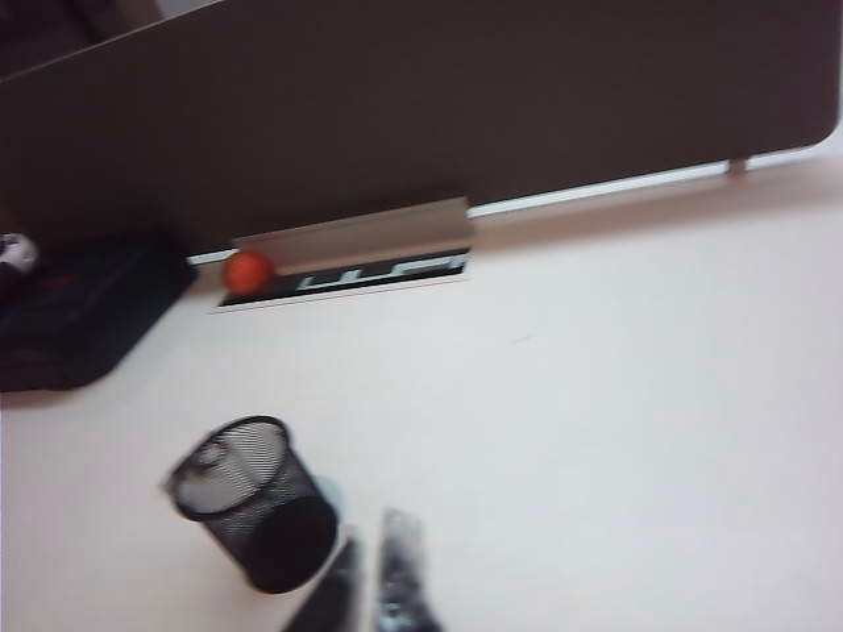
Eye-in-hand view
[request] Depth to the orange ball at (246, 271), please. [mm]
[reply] Somewhere near 838mm.
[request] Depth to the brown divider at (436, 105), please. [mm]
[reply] Somewhere near 722mm.
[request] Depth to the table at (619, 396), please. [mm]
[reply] Somewhere near 492mm.
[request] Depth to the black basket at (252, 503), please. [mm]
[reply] Somewhere near 398mm.
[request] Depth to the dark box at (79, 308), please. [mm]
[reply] Somewhere near 774mm.
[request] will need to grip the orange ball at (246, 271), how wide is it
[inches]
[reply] Best guess: 2.8in.
